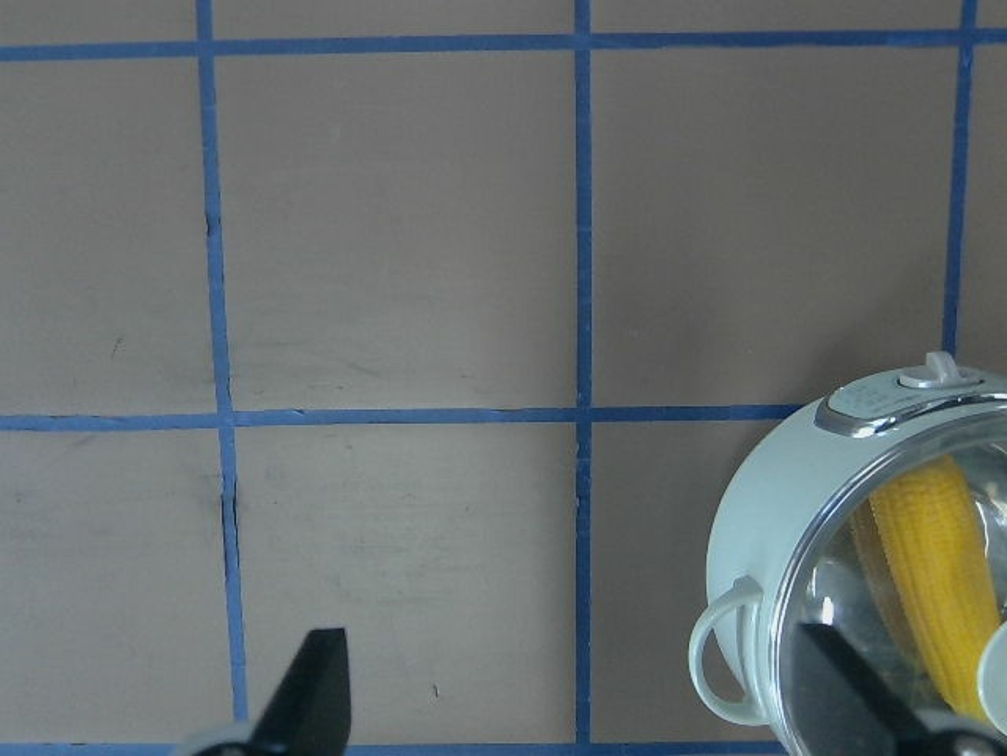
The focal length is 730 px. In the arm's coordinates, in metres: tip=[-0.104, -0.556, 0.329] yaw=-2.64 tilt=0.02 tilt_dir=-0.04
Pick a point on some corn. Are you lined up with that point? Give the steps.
Corn: at (924, 512)
Going straight down, the gripper lands at: (535, 419)
Offset right in the picture ≈ 0.210 m
Offset up in the picture ≈ -0.040 m
Picture right, in the arm's axes = (cos(yaw), sin(yaw)) = (cos(-2.64), sin(-2.64)) = (-0.877, -0.481)
Picture up, in the arm's axes = (-sin(yaw), cos(yaw)) = (0.481, -0.877)
Move = offset right * picture right + offset up * picture up = 0.210 * (-0.877, -0.481) + (-0.040) * (0.481, -0.877) = (-0.203, -0.066) m
New position = tip + move = (-0.104, -0.556) + (-0.203, -0.066) = (-0.307, -0.622) m
Distance to move = sqrt((-0.203)^2 + (-0.066)^2) = 0.213 m
Lined up (within 0.02 m)? 0.213 >= 0.02, so no
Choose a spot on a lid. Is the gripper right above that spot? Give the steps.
Lid: at (900, 563)
Going straight down, the gripper lands at: (535, 419)
Offset right in the picture ≈ 0.207 m
Offset up in the picture ≈ -0.074 m
Picture right, in the arm's axes = (cos(yaw), sin(yaw)) = (cos(-2.64), sin(-2.64)) = (-0.877, -0.481)
Picture up, in the arm's axes = (-sin(yaw), cos(yaw)) = (0.481, -0.877)
Move = offset right * picture right + offset up * picture up = 0.207 * (-0.877, -0.481) + (-0.074) * (0.481, -0.877) = (-0.217, -0.035) m
New position = tip + move = (-0.104, -0.556) + (-0.217, -0.035) = (-0.321, -0.591) m
Distance to move = sqrt((-0.217)^2 + (-0.035)^2) = 0.220 m
Lined up (within 0.02 m)? 0.220 >= 0.02, so no
